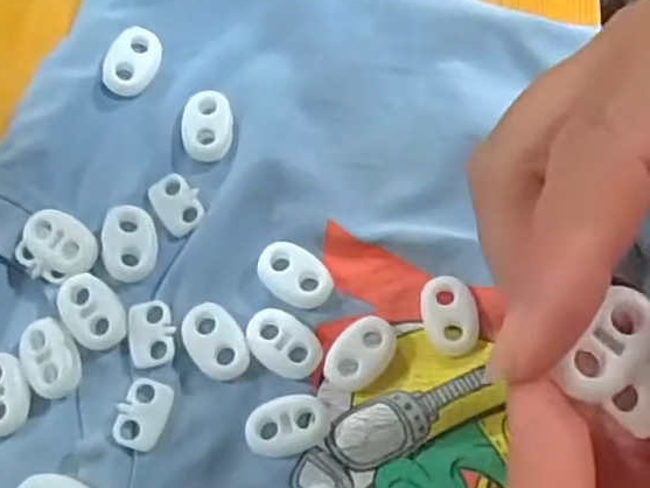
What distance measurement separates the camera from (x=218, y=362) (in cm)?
19.9

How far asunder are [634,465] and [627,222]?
0.142ft

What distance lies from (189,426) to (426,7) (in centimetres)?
14.4

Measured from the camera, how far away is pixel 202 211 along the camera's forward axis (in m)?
0.216

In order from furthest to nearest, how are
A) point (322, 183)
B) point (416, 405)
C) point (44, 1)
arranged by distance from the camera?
point (44, 1)
point (322, 183)
point (416, 405)

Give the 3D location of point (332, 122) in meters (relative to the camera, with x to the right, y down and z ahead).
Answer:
(0.002, -0.037, 0.224)

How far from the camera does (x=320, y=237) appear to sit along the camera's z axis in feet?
0.692

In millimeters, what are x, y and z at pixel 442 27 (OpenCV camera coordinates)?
(37, -68, 227)

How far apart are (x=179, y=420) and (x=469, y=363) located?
0.080 m

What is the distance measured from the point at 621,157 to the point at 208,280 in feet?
0.411

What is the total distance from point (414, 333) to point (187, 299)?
0.213 ft

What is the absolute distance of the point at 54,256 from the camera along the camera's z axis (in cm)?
20.8

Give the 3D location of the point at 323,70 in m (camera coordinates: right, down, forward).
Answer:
(0.000, -0.054, 0.228)

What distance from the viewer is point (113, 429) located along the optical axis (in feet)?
0.635

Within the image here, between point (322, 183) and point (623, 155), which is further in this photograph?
point (322, 183)

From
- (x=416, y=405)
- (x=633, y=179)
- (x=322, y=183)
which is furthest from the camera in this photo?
(x=322, y=183)

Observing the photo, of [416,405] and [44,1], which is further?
[44,1]

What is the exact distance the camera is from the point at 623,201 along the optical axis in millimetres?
116

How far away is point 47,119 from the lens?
0.219m

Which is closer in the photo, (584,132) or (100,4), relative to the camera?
(584,132)

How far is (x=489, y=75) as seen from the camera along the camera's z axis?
0.737ft

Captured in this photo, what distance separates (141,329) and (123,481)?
0.040 meters

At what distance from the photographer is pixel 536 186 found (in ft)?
0.440
